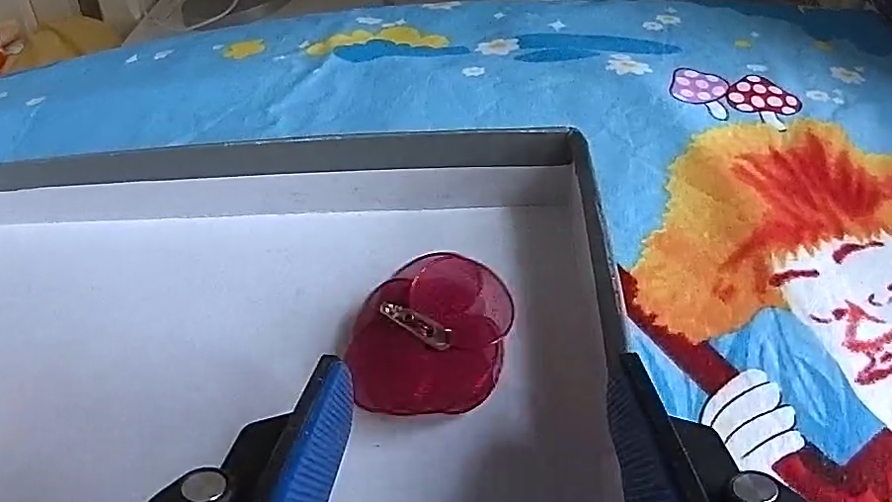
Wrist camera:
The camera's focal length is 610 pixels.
(1) How far is the blue cartoon bedspread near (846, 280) from me, looking through this camera, in cm?
Solution: 18.1 cm.
(2) Find the real distance, not the image one, between the blue cartoon bedspread near (846, 280) and the red gauze flower clip near (428, 334). Give it in cm.
Solution: 14.3 cm.
(3) How much is the width of the red gauze flower clip, in cm?
Solution: 3.8 cm.
